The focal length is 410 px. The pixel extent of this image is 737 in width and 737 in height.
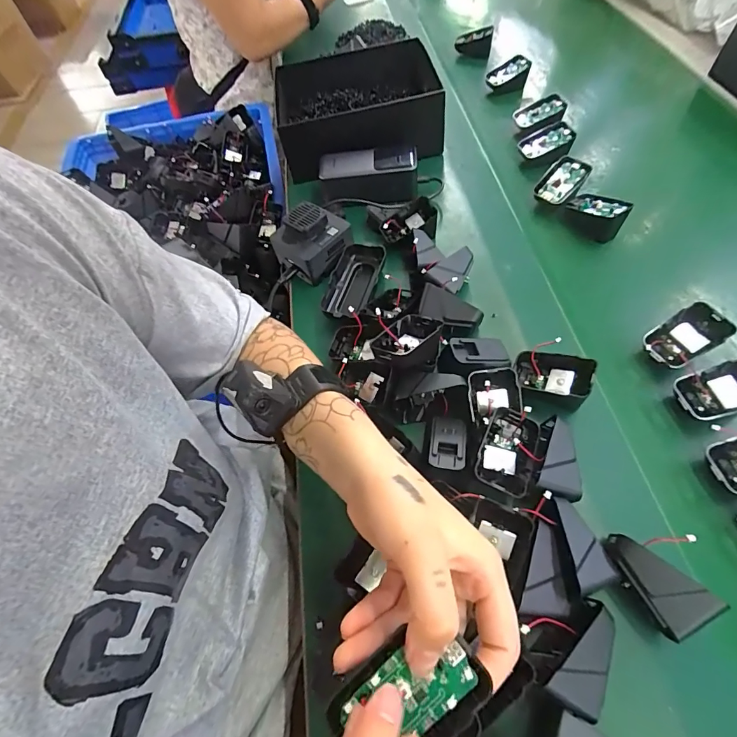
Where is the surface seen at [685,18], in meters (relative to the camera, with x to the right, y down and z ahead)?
(0.633, -0.700, 0.810)

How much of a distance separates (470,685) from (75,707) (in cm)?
17.8

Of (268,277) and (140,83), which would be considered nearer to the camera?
(268,277)

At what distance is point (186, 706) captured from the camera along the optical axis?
28.8 cm

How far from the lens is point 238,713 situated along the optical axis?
331 millimetres

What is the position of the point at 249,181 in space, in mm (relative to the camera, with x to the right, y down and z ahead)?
(-211, -332, 721)

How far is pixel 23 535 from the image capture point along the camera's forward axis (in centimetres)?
16.4

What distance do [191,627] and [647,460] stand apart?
398 mm

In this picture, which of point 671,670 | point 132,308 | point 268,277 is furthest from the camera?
point 268,277

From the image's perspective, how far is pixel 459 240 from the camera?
51.5 cm

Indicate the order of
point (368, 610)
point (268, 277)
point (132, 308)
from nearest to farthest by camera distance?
point (368, 610)
point (132, 308)
point (268, 277)

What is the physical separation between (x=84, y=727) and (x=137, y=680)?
33mm

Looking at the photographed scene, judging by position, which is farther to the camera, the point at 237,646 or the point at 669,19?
the point at 669,19

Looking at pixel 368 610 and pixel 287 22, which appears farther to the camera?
pixel 287 22

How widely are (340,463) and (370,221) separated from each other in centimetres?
38.1

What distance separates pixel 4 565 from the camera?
157mm

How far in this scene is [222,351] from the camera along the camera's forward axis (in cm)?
33.3

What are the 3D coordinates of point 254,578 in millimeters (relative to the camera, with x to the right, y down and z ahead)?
(-98, 182, 351)

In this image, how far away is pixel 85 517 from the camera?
0.628ft

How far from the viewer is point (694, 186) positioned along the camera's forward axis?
2.154ft

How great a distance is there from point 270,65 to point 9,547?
39.44 inches

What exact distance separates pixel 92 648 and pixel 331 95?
0.739 m

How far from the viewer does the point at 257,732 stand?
341 mm
